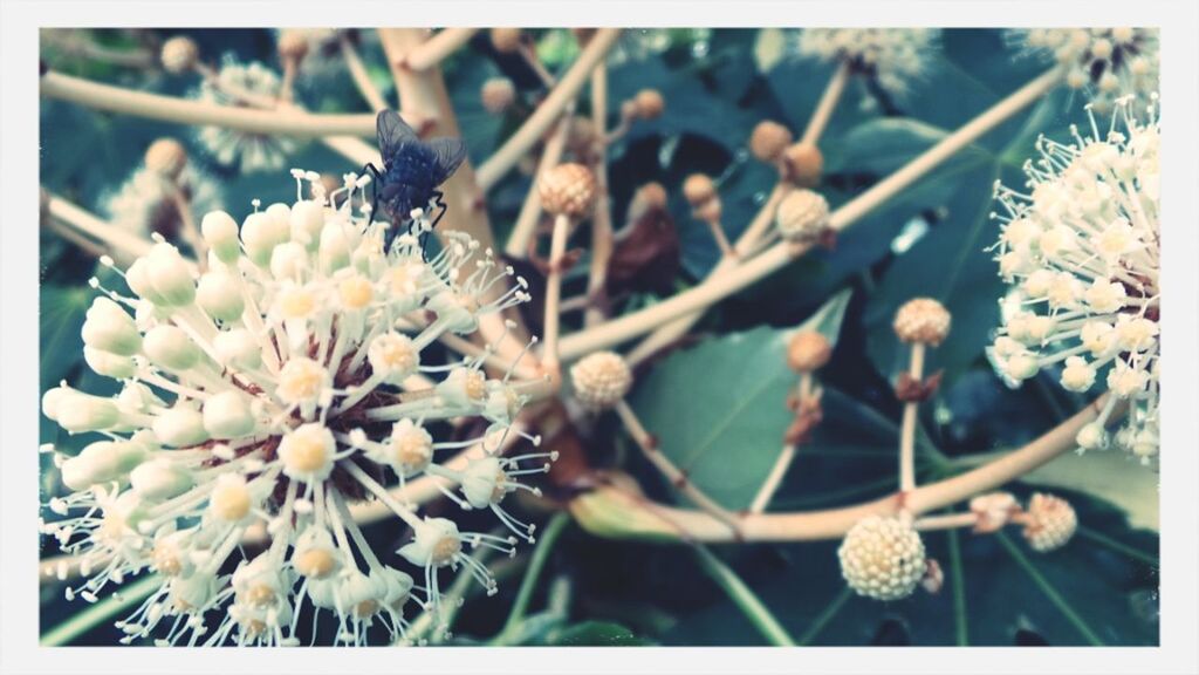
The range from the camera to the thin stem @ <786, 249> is 15.0 cm.
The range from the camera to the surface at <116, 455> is 11.9 cm.
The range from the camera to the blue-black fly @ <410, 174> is 13.9 cm.
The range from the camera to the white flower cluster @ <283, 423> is 12.0 cm.
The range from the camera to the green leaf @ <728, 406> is 15.6 cm.
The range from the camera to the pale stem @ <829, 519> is 14.5 cm.
